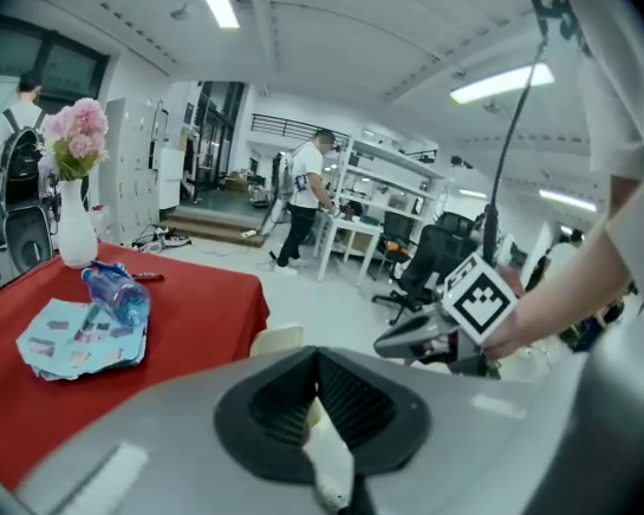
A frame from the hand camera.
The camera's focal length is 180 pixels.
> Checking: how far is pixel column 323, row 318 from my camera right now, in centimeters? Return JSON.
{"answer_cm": 151.9}
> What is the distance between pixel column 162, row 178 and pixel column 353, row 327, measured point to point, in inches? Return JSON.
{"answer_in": 131.4}
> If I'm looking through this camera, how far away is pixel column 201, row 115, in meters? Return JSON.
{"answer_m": 3.257}
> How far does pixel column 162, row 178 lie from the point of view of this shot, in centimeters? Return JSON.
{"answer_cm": 203.2}
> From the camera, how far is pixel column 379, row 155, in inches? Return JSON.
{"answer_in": 105.7}
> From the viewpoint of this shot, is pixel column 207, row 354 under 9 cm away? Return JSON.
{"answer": false}
